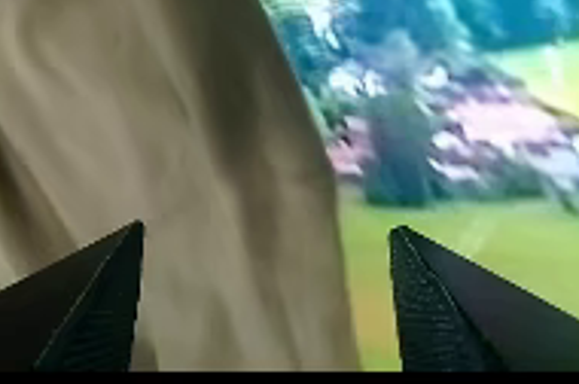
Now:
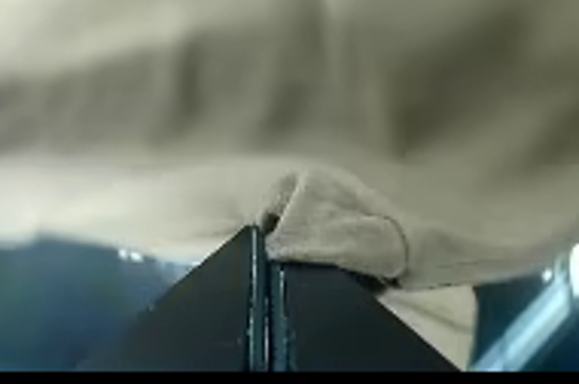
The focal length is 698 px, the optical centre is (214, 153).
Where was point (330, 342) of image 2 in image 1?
on the gripper
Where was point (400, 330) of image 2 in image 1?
on the gripper
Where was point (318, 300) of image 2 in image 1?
on the gripper
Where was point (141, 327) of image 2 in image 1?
on the gripper
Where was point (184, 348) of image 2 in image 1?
on the gripper
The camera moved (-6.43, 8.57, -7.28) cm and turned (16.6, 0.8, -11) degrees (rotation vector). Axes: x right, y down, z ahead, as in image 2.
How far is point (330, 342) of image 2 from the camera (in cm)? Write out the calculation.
Match in image 1: it moves with the camera, so can't triangulate
Depth ~ 11.0 cm
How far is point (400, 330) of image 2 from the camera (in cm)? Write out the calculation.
Match in image 1: it moves with the camera, so can't triangulate
Depth ~ 11.6 cm
